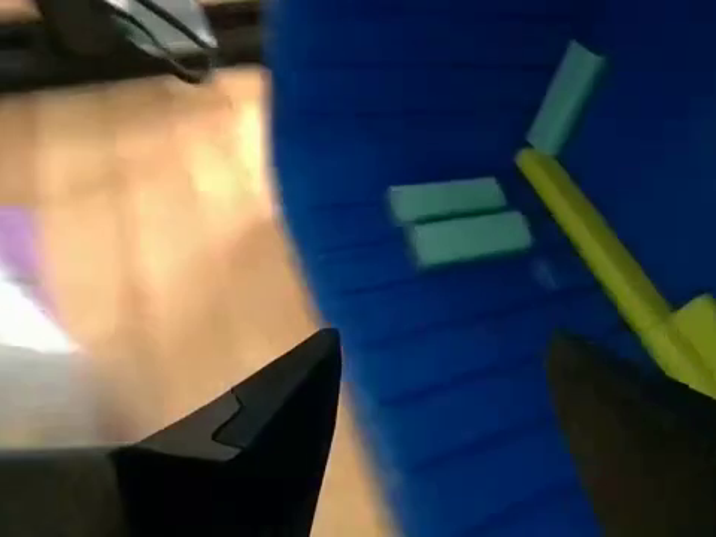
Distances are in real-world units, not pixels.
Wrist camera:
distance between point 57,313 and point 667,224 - 342 millimeters
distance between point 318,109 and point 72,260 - 165 millimeters
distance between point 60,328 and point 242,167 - 145 millimeters
